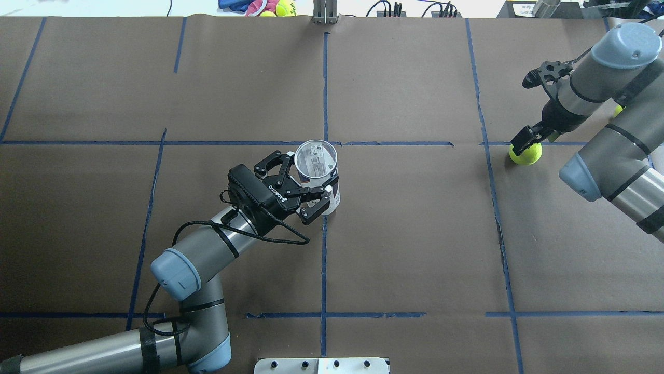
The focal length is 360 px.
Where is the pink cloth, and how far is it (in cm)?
(271, 5), 115.4 cm
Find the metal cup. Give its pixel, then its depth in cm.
(543, 9), 107.2 cm
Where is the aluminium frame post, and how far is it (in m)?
(324, 11), 0.991 m
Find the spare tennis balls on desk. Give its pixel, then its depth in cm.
(284, 8), 111.2 cm
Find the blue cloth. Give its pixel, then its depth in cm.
(236, 6), 117.7 cm
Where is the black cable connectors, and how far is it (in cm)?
(448, 10), 112.4 cm
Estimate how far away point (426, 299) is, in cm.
76.7
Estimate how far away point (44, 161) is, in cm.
87.1
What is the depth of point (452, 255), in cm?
80.0
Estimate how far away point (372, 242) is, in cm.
81.1
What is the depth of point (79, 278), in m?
0.774
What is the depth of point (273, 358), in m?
0.719
